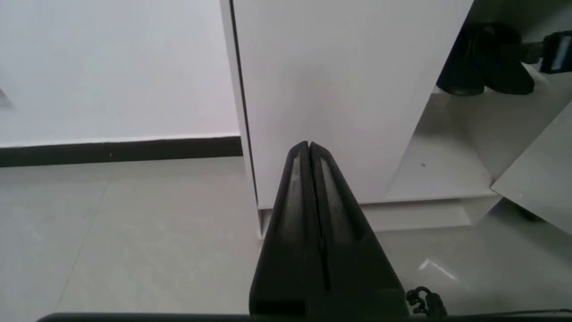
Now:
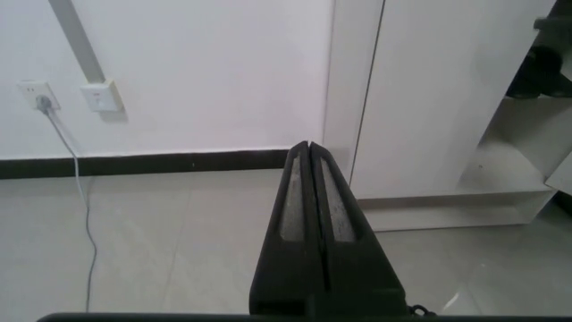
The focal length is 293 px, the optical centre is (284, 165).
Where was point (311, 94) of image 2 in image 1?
[227, 76]
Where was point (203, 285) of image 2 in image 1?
[97, 298]
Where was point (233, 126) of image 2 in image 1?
[143, 113]
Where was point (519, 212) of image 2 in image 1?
[470, 214]
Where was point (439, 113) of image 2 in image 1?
[342, 115]
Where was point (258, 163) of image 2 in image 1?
[182, 153]
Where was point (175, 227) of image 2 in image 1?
[79, 229]
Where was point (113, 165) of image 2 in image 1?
[14, 155]
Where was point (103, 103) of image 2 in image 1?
out of view
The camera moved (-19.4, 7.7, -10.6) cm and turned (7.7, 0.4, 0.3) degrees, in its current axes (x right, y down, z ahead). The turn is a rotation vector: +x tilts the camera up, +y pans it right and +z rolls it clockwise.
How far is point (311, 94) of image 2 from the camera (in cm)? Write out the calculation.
Same point in image 1: (227, 76)
Lens distortion: small
Corrected for the turn = (227, 76) rotated by (-7.7, -0.4, -0.3) degrees = (226, 118)
Parallax in x = 226 − 311 = -85 px
Pixels from centre = 226 − 284 = -58 px
Depth = (focal length × move right − pixels from centre × move ahead) / parallax = (293 × (-19.4) − (-58) × (-10.6)) / (-85) = (-5684.2 − 614.8) / (-85) = -6299 / (-85) = 74.1 cm
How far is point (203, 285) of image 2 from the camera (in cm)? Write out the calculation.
Same point in image 1: (97, 298)
Lens distortion: small
Corrected for the turn = (97, 298) rotated by (-7.7, -0.4, -0.3) degrees = (81, 351)
Parallax in x = 81 − 203 = -122 px
Pixels from centre = 81 − 284 = -203 px
Depth = (focal length × move right − pixels from centre × move ahead) / parallax = (293 × (-19.4) − (-203) × (-10.6)) / (-122) = (-5684.2 − 2151.8) / (-122) = -7836 / (-122) = 64.2 cm
